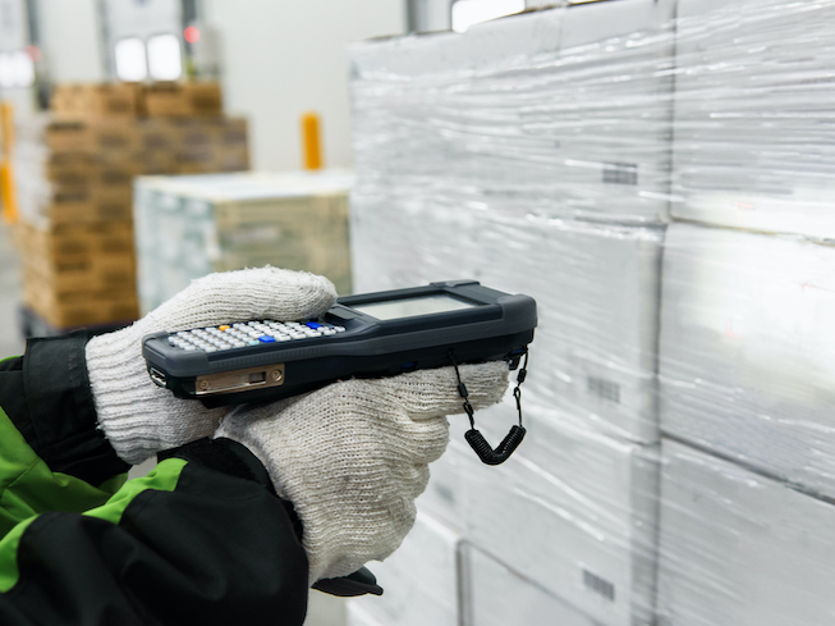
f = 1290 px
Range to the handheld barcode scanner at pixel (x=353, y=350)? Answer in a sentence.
In this image, the depth of the handheld barcode scanner at pixel (x=353, y=350) is roughly 67.4 centimetres.

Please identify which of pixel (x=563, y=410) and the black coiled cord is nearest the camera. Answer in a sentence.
When pixel (x=563, y=410) and the black coiled cord are compared by distance to the camera, the closer is the black coiled cord.

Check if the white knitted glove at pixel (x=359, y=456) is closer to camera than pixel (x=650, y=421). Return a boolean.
True

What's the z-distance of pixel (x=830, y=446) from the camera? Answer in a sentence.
From where the picture was taken, pixel (x=830, y=446) is about 69.8 centimetres away.

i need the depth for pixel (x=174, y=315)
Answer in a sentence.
Seen from the camera, pixel (x=174, y=315) lies at a depth of 73.5 centimetres.

